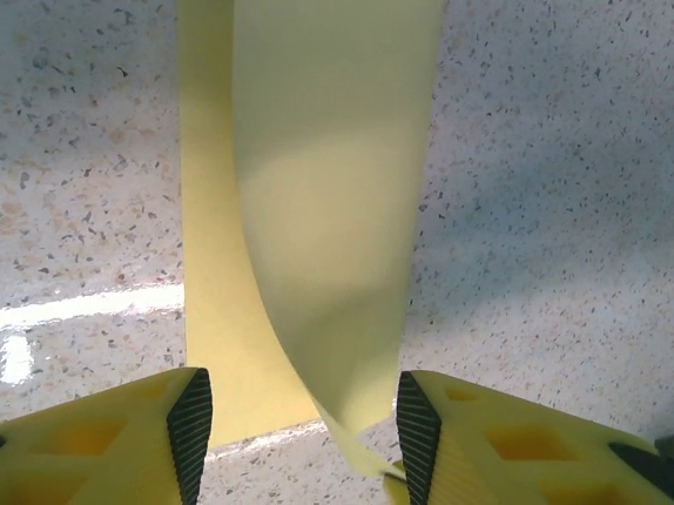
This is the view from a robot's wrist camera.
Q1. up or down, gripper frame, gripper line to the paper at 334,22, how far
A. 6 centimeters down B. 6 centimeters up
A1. B

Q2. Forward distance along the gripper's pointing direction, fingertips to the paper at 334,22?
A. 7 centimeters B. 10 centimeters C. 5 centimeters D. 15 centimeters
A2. B

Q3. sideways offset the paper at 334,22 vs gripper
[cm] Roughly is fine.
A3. 1 centimeter to the right

